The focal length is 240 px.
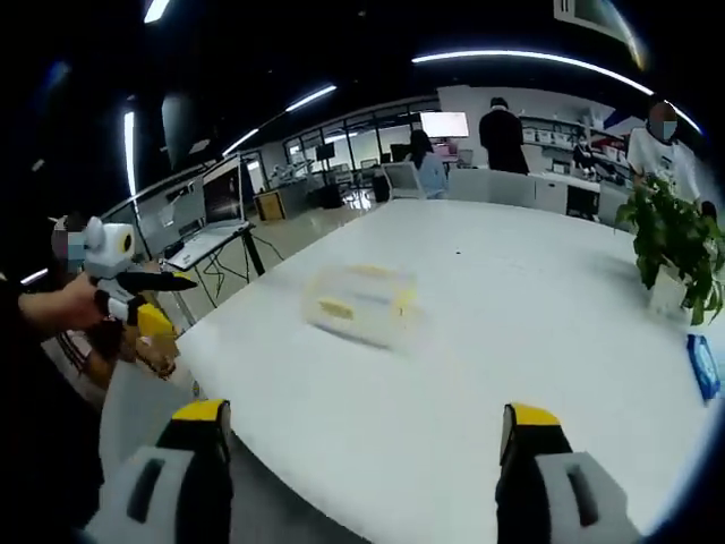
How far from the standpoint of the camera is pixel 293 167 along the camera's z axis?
15.914 ft

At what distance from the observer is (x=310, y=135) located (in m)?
5.185

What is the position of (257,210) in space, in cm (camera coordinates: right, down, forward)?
(-247.9, -186.2, 496.5)

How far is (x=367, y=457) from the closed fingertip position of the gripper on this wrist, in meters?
0.157

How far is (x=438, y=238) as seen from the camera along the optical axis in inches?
26.91

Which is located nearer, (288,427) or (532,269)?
(288,427)

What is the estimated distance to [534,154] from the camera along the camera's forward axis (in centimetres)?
185.2

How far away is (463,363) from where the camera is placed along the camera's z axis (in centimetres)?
30.2

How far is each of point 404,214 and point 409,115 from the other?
16.108 ft

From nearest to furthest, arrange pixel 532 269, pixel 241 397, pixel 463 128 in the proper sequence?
pixel 241 397 < pixel 532 269 < pixel 463 128

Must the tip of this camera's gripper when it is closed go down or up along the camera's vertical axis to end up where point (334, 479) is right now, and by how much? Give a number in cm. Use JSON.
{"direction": "down", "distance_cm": 15.0}

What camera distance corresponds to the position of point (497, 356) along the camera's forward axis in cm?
29.4

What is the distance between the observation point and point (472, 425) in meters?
0.221

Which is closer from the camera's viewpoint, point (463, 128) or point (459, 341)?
point (459, 341)

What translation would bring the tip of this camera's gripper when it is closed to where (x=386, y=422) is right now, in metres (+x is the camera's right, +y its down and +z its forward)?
(0.016, 0.102, 0.125)

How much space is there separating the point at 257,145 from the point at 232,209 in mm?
6156

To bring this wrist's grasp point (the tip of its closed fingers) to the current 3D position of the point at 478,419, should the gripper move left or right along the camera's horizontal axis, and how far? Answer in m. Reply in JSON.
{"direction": "right", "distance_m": 0.123}

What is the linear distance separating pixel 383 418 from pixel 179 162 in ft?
22.473

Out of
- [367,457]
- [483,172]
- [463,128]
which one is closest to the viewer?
[367,457]

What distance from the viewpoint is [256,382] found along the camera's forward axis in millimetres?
333

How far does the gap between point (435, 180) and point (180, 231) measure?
5550 millimetres

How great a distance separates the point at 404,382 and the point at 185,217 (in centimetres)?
626.2

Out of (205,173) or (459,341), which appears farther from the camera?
(205,173)

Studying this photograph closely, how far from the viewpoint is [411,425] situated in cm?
24.2

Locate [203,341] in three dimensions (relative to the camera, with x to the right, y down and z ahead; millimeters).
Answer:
(-366, 118, 446)

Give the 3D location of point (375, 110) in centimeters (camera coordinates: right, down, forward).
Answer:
(27.6, -423.9, 446.4)

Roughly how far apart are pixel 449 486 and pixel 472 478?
26mm
